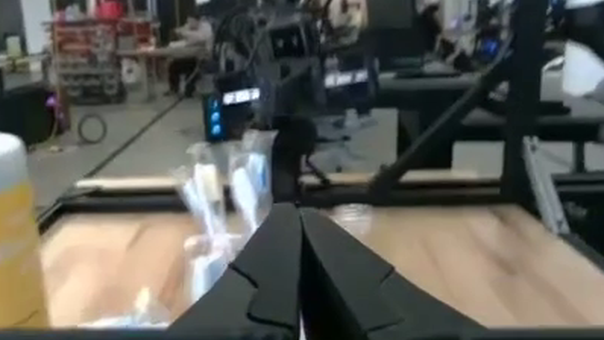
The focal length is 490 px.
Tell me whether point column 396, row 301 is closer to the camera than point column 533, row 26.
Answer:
yep
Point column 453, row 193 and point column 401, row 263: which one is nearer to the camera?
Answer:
point column 401, row 263
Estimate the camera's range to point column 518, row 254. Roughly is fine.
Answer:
26in
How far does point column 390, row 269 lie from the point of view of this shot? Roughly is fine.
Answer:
3in
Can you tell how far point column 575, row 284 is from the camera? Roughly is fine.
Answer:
23in
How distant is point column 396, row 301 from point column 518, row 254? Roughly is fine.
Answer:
25in
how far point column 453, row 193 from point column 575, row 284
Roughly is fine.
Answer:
10in
